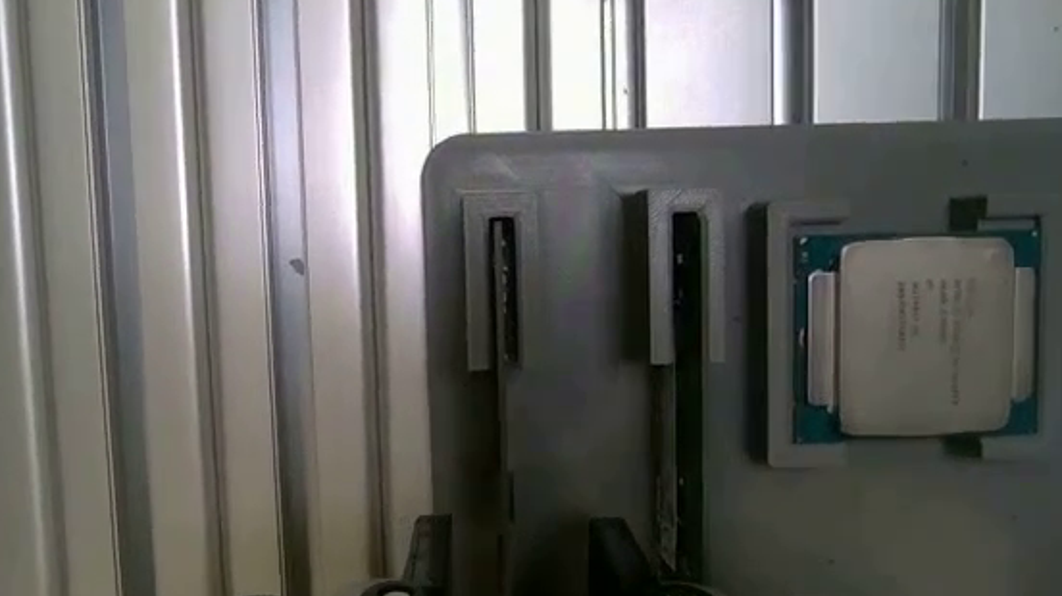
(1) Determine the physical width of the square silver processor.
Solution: 3.8 cm
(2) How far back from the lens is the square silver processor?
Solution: 15.9 cm
